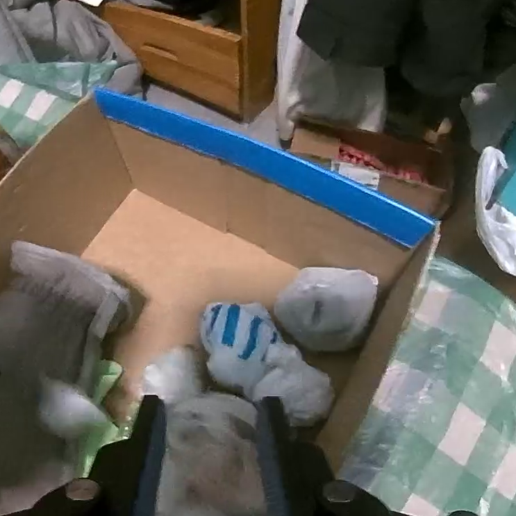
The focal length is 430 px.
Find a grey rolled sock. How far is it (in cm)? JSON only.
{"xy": [321, 307], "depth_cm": 24.2}
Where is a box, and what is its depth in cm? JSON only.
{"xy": [62, 167], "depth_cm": 25.9}
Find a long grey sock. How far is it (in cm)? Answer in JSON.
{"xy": [32, 341], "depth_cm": 22.2}
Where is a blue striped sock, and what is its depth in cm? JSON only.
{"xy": [237, 337], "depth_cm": 23.5}
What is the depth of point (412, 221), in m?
0.189
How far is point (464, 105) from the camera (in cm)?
45.8
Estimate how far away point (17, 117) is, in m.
0.385
